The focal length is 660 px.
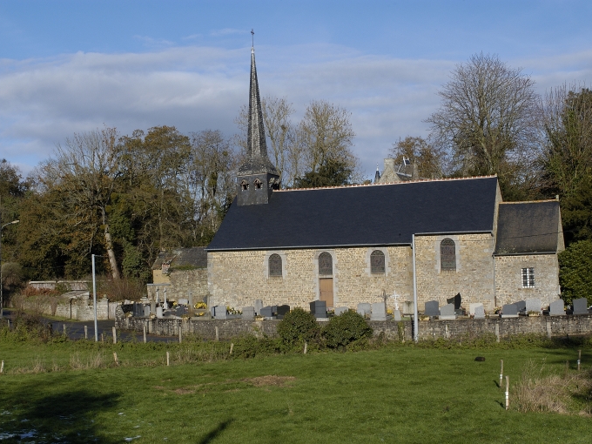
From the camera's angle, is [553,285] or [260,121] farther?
[260,121]

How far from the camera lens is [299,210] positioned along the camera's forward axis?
3816 centimetres

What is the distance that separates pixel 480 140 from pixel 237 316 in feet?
83.2

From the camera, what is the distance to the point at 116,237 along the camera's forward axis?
5013 cm

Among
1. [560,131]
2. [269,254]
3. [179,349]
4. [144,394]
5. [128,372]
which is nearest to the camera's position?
[144,394]

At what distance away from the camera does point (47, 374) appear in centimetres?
1962

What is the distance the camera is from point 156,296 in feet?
134

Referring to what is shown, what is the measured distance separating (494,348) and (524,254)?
9623mm

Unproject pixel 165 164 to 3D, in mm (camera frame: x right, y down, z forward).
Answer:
(-11105, -4939, 56369)

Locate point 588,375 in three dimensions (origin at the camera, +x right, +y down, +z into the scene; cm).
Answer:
(736, 387, 1674)

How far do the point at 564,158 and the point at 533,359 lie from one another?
27.7 metres

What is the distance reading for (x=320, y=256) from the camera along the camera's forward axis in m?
34.9

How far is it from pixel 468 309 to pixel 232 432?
21.2 metres

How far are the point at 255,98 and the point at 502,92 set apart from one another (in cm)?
1832

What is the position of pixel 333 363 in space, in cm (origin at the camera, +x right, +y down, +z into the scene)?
(120, 449, 2100)

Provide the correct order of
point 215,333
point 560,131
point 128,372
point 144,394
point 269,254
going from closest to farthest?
1. point 144,394
2. point 128,372
3. point 215,333
4. point 269,254
5. point 560,131

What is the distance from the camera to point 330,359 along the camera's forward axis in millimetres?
21621

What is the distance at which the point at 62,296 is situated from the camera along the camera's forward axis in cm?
4239

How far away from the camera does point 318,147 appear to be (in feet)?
189

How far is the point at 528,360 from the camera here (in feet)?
62.7

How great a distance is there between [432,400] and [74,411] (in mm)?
8087

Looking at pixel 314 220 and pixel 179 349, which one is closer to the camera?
pixel 179 349

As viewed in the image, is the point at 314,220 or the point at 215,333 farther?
the point at 314,220
